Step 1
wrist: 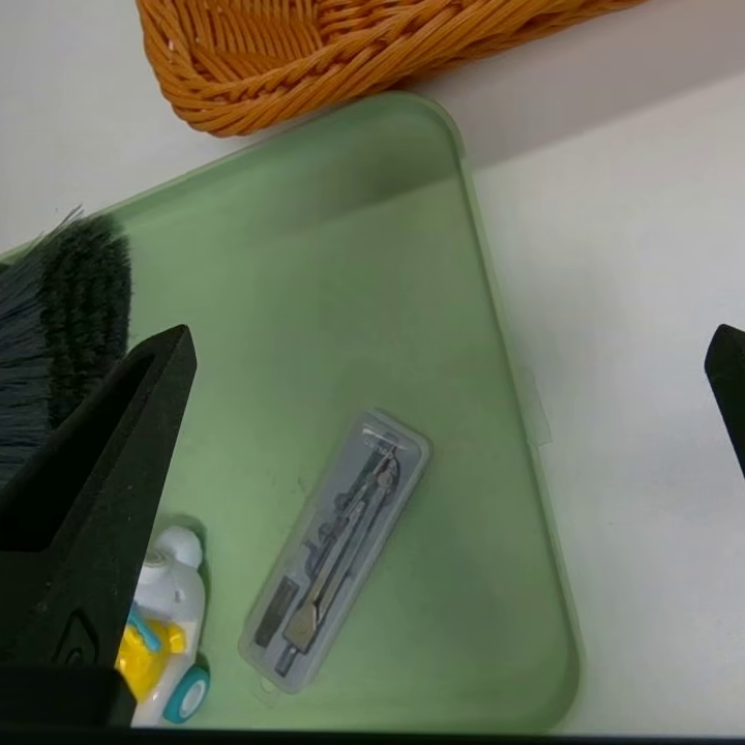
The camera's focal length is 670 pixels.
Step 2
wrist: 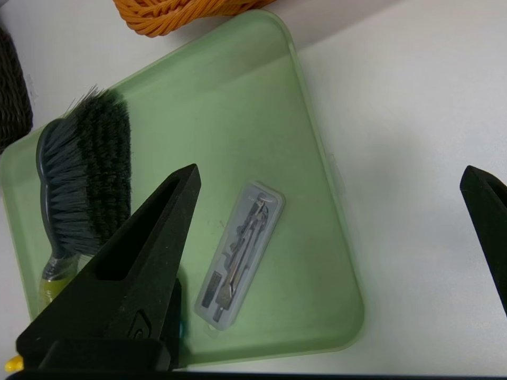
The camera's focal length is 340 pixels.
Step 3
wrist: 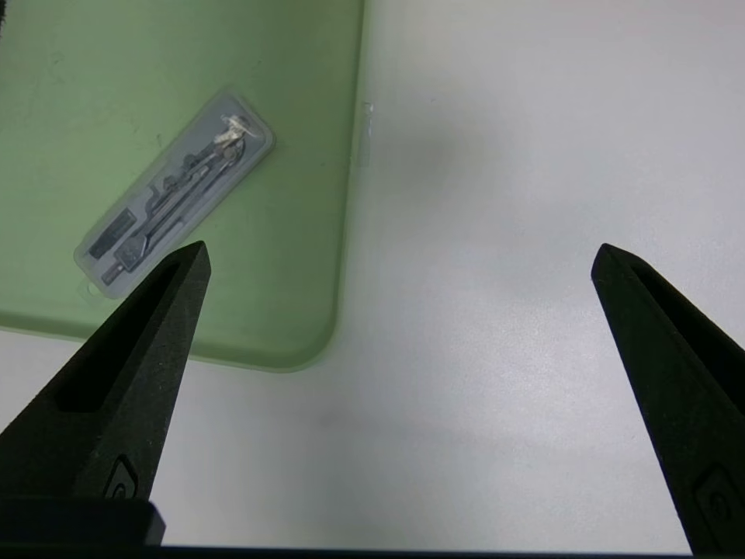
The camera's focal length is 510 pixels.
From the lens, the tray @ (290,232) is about 26 centimeters away.
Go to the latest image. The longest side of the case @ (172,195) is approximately 13 centimeters.
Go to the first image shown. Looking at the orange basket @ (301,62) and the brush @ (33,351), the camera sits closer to the orange basket.
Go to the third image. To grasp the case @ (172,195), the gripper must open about 4 centimeters.
